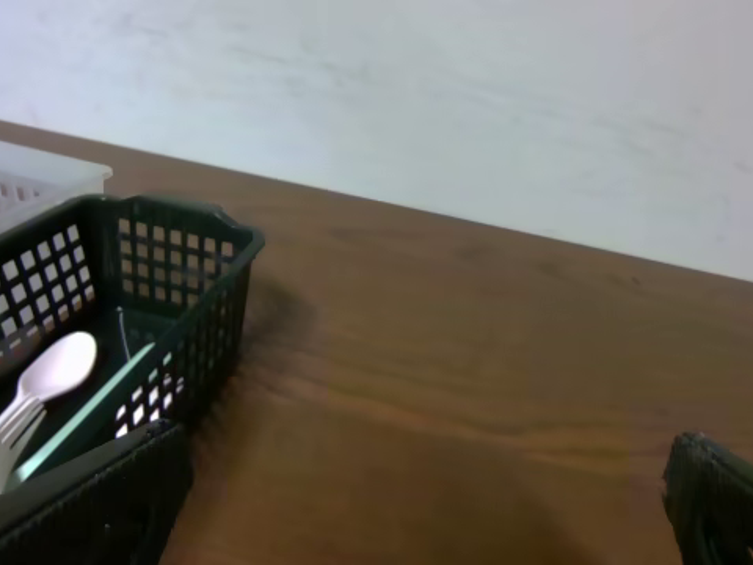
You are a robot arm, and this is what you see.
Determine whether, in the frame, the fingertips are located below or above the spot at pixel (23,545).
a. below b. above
b
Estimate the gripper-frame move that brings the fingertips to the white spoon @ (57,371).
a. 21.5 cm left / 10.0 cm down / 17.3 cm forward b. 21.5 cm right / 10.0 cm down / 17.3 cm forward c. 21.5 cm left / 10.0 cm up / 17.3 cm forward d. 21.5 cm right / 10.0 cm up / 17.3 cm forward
a
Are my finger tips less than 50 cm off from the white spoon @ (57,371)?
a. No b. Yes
b
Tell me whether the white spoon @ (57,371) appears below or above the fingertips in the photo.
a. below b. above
b
